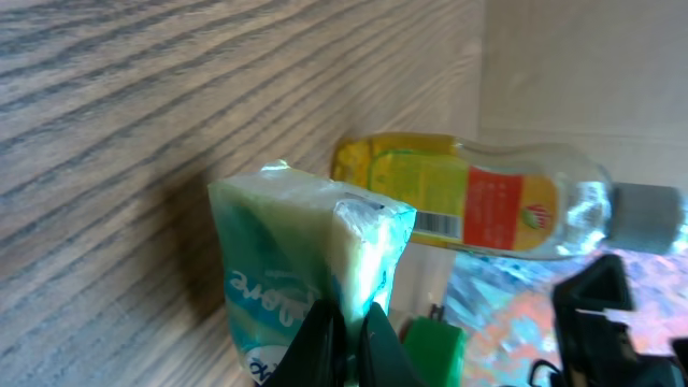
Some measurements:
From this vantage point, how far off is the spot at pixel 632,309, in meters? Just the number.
0.330
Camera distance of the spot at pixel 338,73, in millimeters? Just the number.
196
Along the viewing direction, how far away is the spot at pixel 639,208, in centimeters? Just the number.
14.9
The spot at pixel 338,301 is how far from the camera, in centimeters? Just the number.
8.0
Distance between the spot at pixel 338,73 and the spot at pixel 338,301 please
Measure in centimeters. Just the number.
14.8
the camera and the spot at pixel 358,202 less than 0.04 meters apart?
nope
